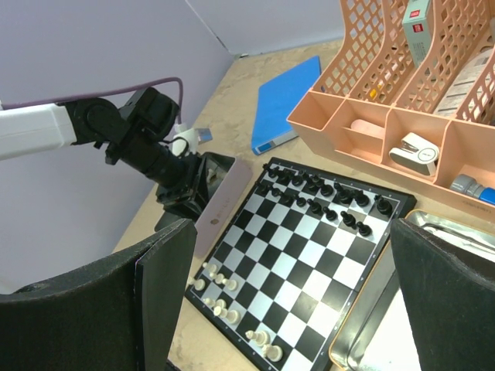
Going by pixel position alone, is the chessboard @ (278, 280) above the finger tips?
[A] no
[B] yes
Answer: [A] no
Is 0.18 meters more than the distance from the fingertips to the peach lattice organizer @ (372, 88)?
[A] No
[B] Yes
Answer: [A] No
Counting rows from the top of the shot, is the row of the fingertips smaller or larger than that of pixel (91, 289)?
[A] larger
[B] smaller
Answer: [B] smaller
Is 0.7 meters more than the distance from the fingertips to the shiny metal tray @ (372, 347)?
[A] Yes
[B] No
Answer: [A] Yes
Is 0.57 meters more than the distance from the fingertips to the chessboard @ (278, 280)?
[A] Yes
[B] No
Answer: [A] Yes
